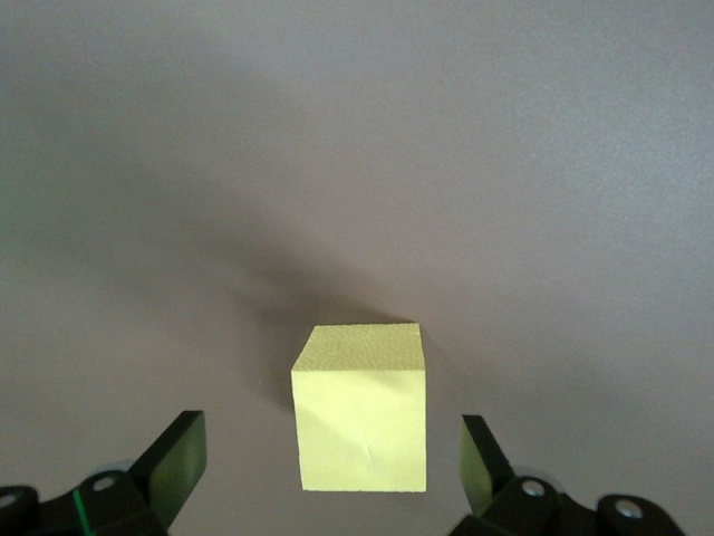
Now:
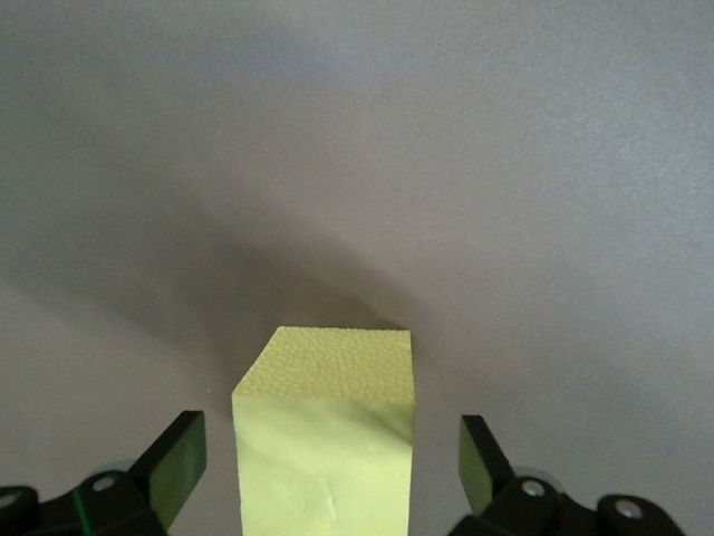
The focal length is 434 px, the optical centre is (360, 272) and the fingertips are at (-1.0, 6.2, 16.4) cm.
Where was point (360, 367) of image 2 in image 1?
[383, 349]
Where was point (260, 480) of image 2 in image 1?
[313, 436]
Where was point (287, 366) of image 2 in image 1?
[327, 352]
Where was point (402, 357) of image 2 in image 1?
[413, 341]
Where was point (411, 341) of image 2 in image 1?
[420, 330]
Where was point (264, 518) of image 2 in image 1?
[318, 466]
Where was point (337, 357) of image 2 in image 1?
[364, 344]
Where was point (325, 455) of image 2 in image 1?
[361, 414]
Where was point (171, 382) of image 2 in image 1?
[227, 377]
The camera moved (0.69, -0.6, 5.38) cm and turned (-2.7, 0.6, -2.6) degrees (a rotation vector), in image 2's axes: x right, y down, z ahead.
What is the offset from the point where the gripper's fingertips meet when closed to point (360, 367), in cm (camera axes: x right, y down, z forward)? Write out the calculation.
Same point in image 1: (383, 349)
Lens distortion: small
Corrected for the turn = (383, 349) rotated by (2.7, -0.6, 2.6) degrees = (375, 329)
Shift in y = 329 - 367 = -38 px
Pixels from centre = 329 - 272 = 57 px
Depth = (focal length * move down - pixels from centre * move ahead) / shift = (434 * (-0.6) - 57 * 5.38) / (-38) = (-260.4 - 306.66) / (-38) = -567.06 / (-38) = 14.9 cm
Right of the camera = (x - centre x) * depth / focal length = (360 - 360) * 14.9 / 434 = 0.0 cm
Down from the camera = (y - centre y) * depth / focal length = (367 - 272) * 14.9 / 434 = 3.3 cm
Offset = (right, down, depth) - fingertips = (0.0, 3.3, 14.9) - (-1.0, 6.2, 16.4) = (1.0, -2.9, -1.5) cm
Would closing now pinch that exact spot? no
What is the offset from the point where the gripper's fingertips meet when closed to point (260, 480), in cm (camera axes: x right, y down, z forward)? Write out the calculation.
Same point in image 1: (313, 436)
Lens distortion: small
Corrected for the turn = (313, 436) rotated by (2.7, -0.6, 2.6) degrees = (302, 411)
Shift in y = 411 - 480 = -69 px
Pixels from centre = 411 - 272 = 139 px
Depth = (focal length * move down - pixels from centre * move ahead) / shift = (434 * (-0.6) - 139 * 5.38) / (-69) = (-260.4 - 747.82) / (-69) = -1008.22 / (-69) = 14.6 cm
Right of the camera = (x - centre x) * depth / focal length = (260 - 360) * 14.6 / 434 = -3.4 cm
Down from the camera = (y - centre y) * depth / focal length = (480 - 272) * 14.6 / 434 = 7.0 cm
Offset = (right, down, depth) - fingertips = (-3.4, 7.0, 14.6) - (-1.0, 6.2, 16.4) = (-2.4, 0.8, -1.8) cm
Would closing now pinch that exact spot? maybe
